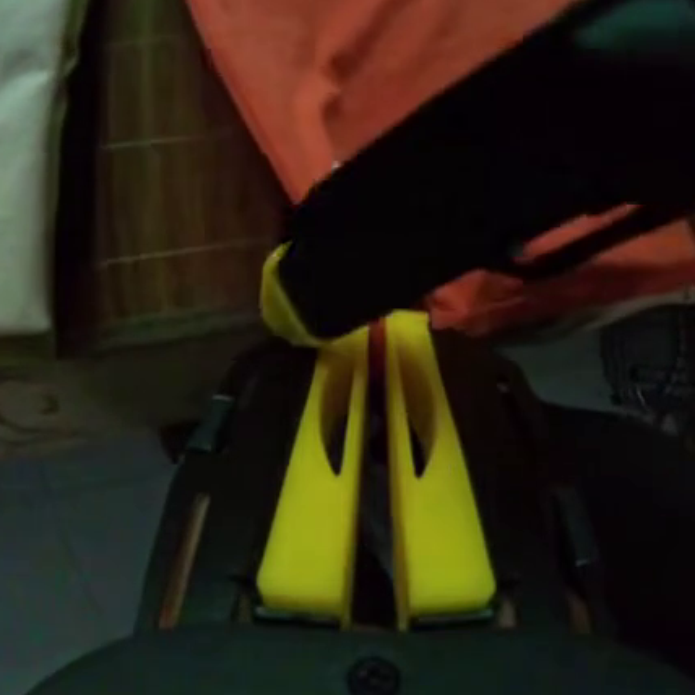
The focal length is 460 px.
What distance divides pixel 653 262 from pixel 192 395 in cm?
54.9

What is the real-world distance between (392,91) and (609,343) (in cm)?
152.7

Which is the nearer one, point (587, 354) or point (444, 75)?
point (444, 75)

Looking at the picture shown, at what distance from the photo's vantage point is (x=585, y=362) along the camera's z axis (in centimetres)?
156.0

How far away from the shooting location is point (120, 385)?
0.338 m

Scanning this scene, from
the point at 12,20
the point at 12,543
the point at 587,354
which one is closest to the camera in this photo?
the point at 12,20

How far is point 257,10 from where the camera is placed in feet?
1.064

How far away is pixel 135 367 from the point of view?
332 mm

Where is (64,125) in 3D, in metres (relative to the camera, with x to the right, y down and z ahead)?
(-0.218, -0.164, 0.285)

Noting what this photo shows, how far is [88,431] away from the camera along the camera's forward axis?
359 millimetres

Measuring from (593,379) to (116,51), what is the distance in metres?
1.740

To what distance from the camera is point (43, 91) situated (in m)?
0.218

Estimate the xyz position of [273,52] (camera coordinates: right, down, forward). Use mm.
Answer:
(-65, -244, 332)

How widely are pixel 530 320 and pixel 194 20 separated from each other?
45.7cm

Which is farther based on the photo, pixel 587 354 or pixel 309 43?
pixel 587 354

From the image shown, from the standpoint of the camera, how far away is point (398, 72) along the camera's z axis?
0.372m

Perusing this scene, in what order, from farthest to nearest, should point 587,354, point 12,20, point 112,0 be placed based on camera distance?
point 587,354, point 112,0, point 12,20

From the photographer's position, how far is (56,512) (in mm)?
931

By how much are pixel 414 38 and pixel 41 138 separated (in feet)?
1.119

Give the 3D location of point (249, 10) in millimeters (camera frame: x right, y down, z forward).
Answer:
(-88, -285, 321)

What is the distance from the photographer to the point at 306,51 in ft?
1.122

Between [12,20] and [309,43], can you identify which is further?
[309,43]

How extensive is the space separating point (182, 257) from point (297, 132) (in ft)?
0.440
